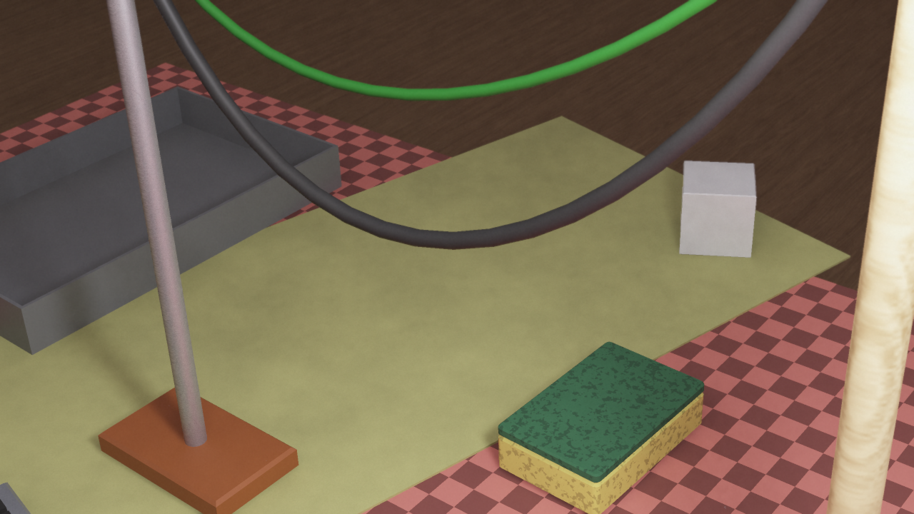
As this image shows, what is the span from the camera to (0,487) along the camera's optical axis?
721mm

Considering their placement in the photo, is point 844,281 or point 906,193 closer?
point 906,193

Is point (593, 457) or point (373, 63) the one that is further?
point (373, 63)

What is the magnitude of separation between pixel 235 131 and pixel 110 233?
0.519 feet

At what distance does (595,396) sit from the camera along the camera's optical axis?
74.6 centimetres

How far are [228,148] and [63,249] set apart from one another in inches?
7.10

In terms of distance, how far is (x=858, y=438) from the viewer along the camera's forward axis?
17.25 inches

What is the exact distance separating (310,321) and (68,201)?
26.1cm

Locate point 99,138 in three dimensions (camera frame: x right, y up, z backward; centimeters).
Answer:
(-28.4, 9.4, -107.0)

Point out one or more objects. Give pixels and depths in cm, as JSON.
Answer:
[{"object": "block", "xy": [717, 209], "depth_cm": 90.5}, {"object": "tray", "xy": [101, 213], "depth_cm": 100.1}]

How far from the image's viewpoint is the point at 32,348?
850mm

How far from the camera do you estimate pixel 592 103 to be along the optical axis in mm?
2757

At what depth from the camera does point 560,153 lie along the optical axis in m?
1.067

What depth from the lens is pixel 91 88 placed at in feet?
9.550

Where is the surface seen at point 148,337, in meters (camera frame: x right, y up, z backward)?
(-0.198, -0.052, -0.864)

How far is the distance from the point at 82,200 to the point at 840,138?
1871 mm

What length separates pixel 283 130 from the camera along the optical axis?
1.045 metres
